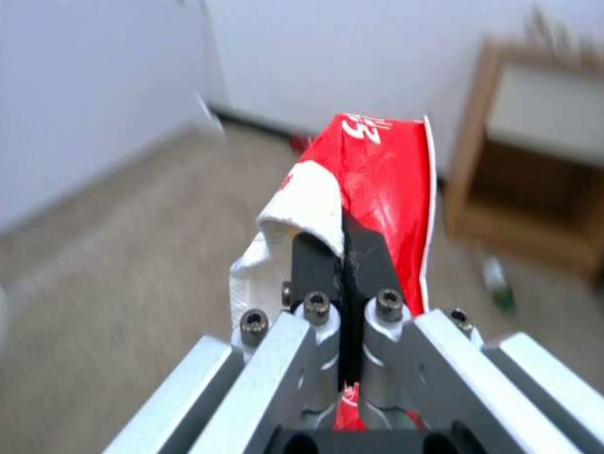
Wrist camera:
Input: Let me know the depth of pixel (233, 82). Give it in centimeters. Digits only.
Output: 133.8
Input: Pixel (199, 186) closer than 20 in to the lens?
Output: No
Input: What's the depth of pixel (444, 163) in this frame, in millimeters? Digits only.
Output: 1169
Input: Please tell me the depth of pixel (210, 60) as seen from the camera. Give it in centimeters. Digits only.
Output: 133.6
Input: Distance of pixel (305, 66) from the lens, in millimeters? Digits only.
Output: 1217
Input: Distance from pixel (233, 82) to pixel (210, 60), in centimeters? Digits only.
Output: 12.1
